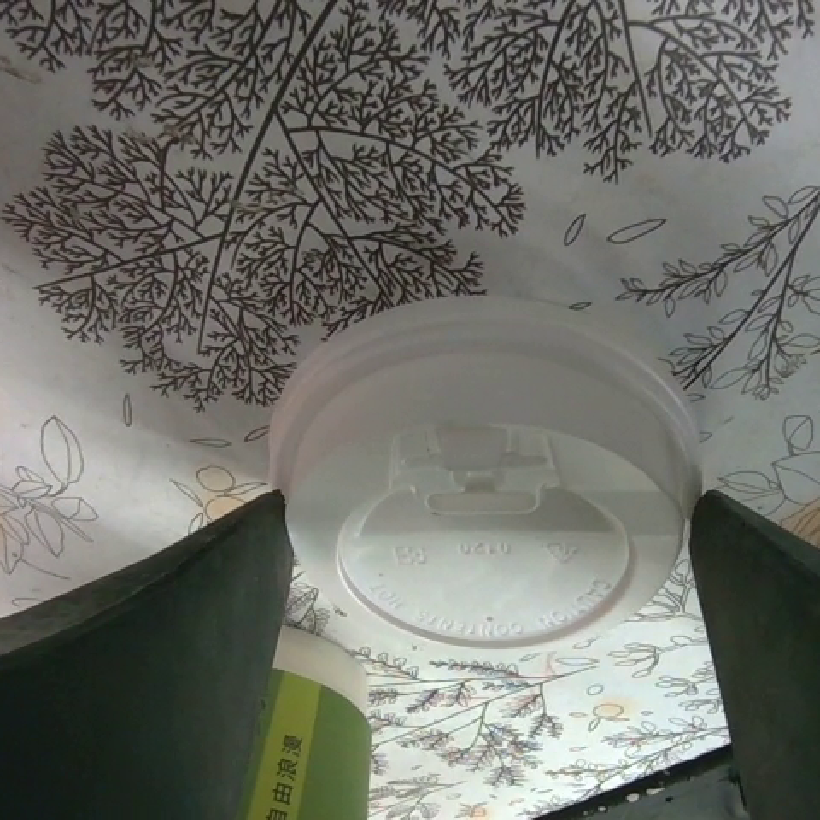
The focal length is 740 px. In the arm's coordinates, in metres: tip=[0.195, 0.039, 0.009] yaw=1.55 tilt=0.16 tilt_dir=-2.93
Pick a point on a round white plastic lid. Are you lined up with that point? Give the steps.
Round white plastic lid: pixel (486, 470)
Going straight down, the gripper lands at: (491, 509)
Gap right in the picture ≈ 0.000 m
Gap up in the picture ≈ 0.023 m
Picture right, in the arm's axes = (cos(yaw), sin(yaw)) = (cos(1.55), sin(1.55)) = (0.021, 1.000)
Picture up, in the arm's axes = (-sin(yaw), cos(yaw)) = (-1.000, 0.021)
Move = gap right × picture right + gap up × picture up = 0.000 × (0.021, 1.000) + 0.023 × (-1.000, 0.021) = (-0.023, 0.000) m
New position = tip + move = (0.195, 0.039) + (-0.023, 0.000) = (0.172, 0.039) m
Distance to move = √((-0.023)² + 0.000²) = 0.023 m
Lined up (within 0.02 m)? 0.023 ≥ 0.02, so no
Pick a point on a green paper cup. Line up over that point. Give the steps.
Green paper cup: pixel (315, 738)
Going straight down, the gripper lands at: (491, 509)
Gap right in the picture ≈ -0.045 m
Gap up in the picture ≈ -0.069 m
Picture right, in the arm's axes = (cos(yaw), sin(yaw)) = (cos(1.55), sin(1.55)) = (0.021, 1.000)
Picture up, in the arm's axes = (-sin(yaw), cos(yaw)) = (-1.000, 0.021)
Move = gap right × picture right + gap up × picture up = -0.045 × (0.021, 1.000) + (-0.069) × (-1.000, 0.021) = (0.068, -0.046) m
New position = tip + move = (0.195, 0.039) + (0.068, -0.046) = (0.263, -0.007) m
Distance to move = √(0.068² + (-0.046)²) = 0.082 m
Already lined up (within 0.02 m)? 0.082 ≥ 0.02, so no
